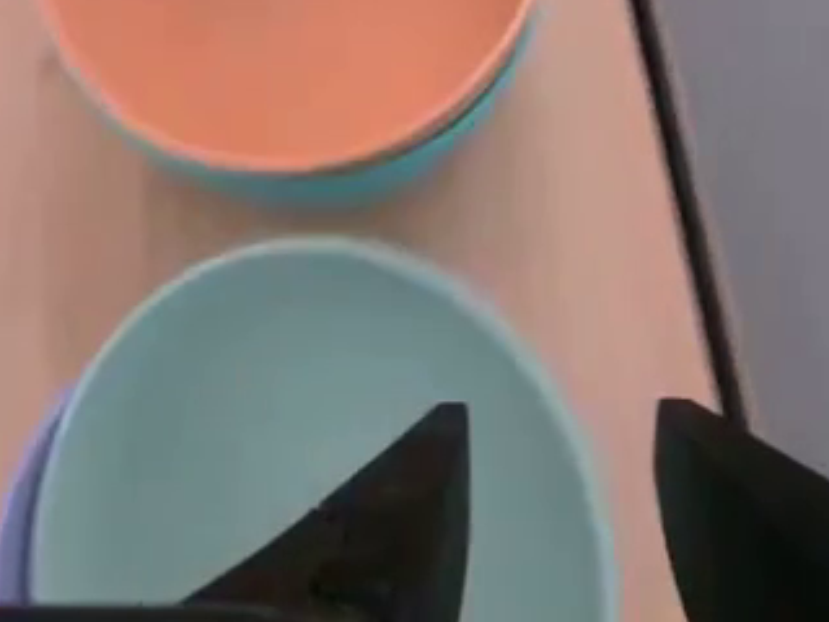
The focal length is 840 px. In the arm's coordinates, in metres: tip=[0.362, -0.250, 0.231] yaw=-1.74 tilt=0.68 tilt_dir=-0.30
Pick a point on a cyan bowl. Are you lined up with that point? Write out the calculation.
Cyan bowl: pixel (286, 353)
Where the gripper would land if it went straight down: (440, 520)
Gap right in the image ≈ -0.050 m
Gap up in the image ≈ 0.038 m
Image right, in the arm's axes = (cos(yaw), sin(yaw)) = (cos(-1.74), sin(-1.74)) = (-0.168, -0.986)
Image up, in the arm's axes = (-sin(yaw), cos(yaw)) = (0.986, -0.168)
Move = gap right * image right + gap up * image up = -0.050 * (-0.168, -0.986) + 0.038 * (0.986, -0.168) = (0.046, 0.043) m
New position = tip + move = (0.362, -0.250) + (0.046, 0.043) = (0.408, -0.207) m
Distance to move = sqrt(0.046^2 + 0.043^2) = 0.063 m
Lined up (within 0.02 m)? 0.063 >= 0.02, so no
